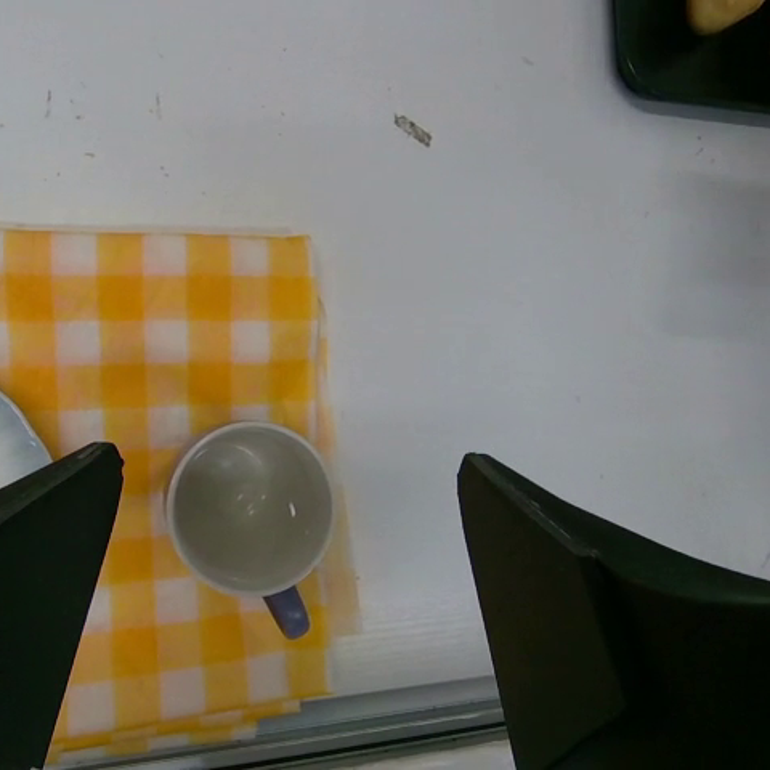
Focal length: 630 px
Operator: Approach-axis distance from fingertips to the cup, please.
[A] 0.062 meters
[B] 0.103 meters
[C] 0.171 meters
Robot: [B]
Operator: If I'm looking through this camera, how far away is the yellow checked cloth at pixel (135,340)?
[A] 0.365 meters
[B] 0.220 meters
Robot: [A]
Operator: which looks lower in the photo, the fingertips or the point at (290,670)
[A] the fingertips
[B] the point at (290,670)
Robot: [B]
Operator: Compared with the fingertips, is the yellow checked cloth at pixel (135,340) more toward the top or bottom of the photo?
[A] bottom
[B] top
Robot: [B]
